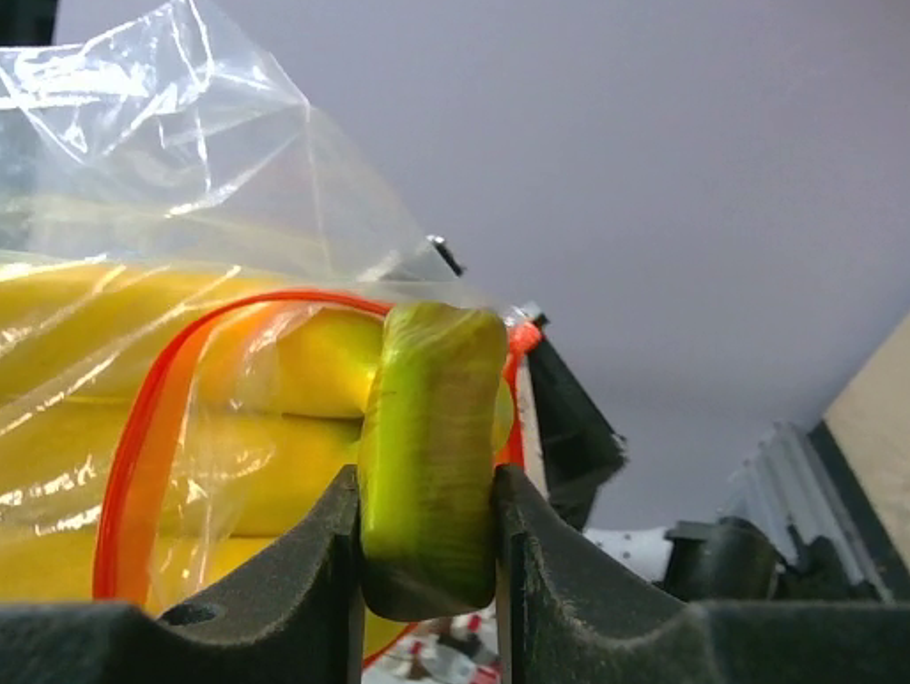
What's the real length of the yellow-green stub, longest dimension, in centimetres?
I'd say 5.3 centimetres.

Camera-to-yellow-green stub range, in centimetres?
Its depth is about 11.3 centimetres.

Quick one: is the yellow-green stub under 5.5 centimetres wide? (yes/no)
yes

